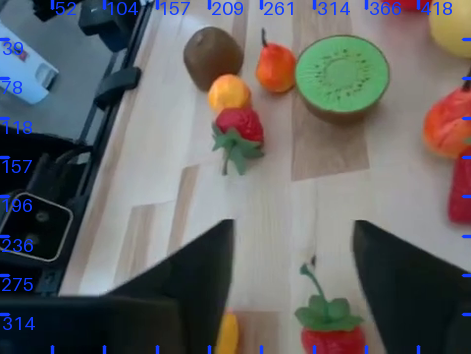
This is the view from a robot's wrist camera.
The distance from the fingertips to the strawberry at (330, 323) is 0.053 m.
